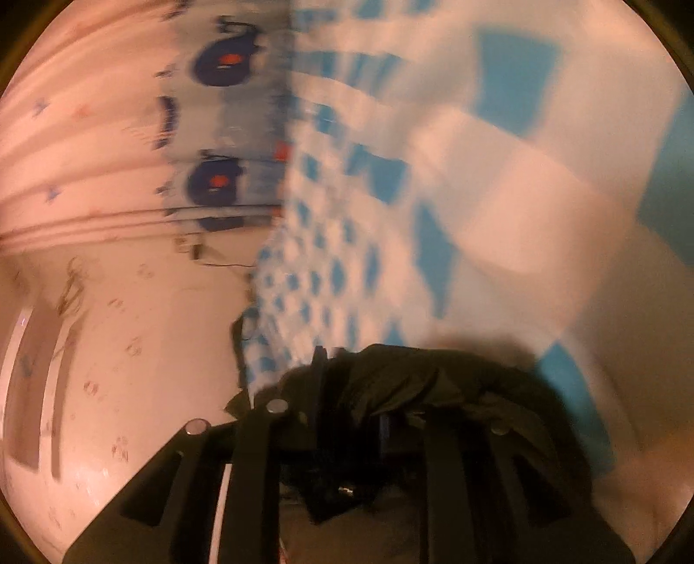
The estimated depth of the spot at (263, 163) from the camera is 83.5 centimeters.
The real-world distance between the spot at (263, 163) and the spot at (153, 316) is approximately 97.1 centimeters.
distance from the spot at (220, 311) to the spot at (356, 67) is roughly 125.8 centimeters
The distance between the lens and the spot at (220, 311) is 126.3 centimeters.
The Euclidean distance from the spot at (321, 233) to the spot at (446, 76) measures 42.5 centimeters.
In camera coordinates, the spot at (546, 177) has a depth of 8.3 centimeters.
